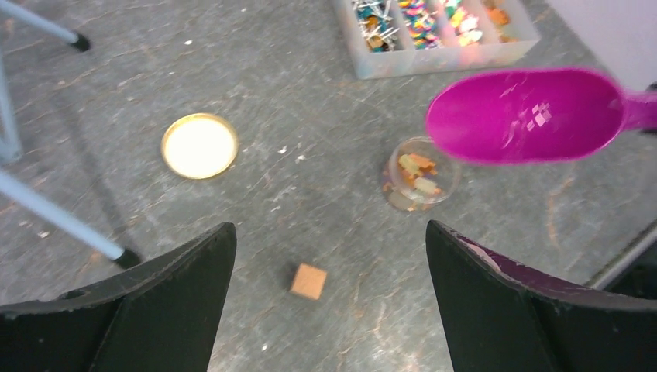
Question: What is the depth value of the round gold lid at (199, 146) in centimetres? Round it.
Answer: 40

Question: Work out whether the small wooden cube at (308, 280) or pixel (350, 121) is the more distant one.
Answer: pixel (350, 121)

Question: Guess how far pixel (617, 235) is from the lens. [centimetres] Round it.
Answer: 48

